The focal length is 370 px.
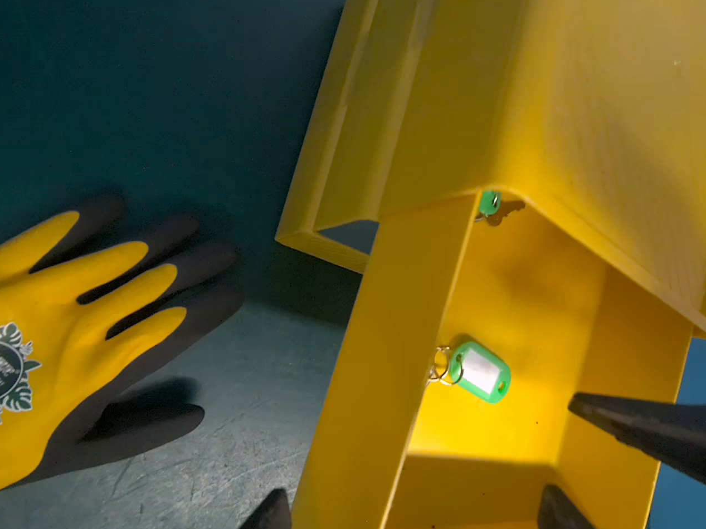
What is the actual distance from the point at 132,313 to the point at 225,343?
0.065 meters

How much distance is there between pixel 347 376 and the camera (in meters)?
0.140

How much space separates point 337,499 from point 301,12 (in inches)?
12.15

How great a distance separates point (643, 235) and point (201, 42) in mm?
284

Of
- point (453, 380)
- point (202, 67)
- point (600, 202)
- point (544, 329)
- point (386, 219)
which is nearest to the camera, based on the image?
point (600, 202)

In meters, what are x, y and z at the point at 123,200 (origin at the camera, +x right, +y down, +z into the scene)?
(-0.133, -0.035, 0.249)

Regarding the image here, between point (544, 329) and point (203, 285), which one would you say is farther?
point (203, 285)

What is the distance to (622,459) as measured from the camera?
19.1 centimetres

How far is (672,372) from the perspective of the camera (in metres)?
0.181

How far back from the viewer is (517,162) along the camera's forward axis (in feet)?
0.321

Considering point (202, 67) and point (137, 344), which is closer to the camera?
point (137, 344)

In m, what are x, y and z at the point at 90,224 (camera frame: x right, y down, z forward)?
(-0.142, -0.021, 0.235)

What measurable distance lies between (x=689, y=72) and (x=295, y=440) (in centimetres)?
32.7

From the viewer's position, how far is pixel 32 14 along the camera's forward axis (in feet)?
0.779

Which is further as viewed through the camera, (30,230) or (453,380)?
(30,230)

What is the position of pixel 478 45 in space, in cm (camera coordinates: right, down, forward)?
(4.2, -6.7, 11.9)

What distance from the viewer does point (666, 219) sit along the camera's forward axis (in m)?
0.142

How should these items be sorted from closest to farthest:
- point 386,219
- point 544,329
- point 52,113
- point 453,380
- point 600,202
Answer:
point 600,202
point 386,219
point 453,380
point 544,329
point 52,113

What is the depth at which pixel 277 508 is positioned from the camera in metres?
0.087

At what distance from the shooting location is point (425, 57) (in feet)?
0.499

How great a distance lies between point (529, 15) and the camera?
4.08 inches

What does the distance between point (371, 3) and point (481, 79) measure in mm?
148

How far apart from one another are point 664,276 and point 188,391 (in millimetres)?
284
